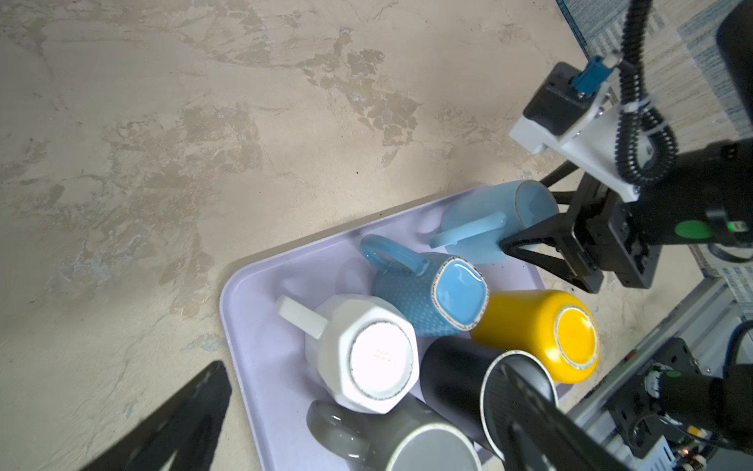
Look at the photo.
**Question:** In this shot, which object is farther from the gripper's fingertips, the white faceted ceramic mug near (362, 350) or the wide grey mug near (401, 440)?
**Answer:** wide grey mug

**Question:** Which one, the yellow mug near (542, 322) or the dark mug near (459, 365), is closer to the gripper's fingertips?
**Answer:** dark mug

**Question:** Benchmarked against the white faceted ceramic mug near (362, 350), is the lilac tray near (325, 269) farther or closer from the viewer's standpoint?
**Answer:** farther

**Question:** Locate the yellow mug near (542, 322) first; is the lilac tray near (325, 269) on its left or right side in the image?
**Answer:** left

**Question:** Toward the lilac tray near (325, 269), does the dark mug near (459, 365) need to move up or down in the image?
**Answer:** up

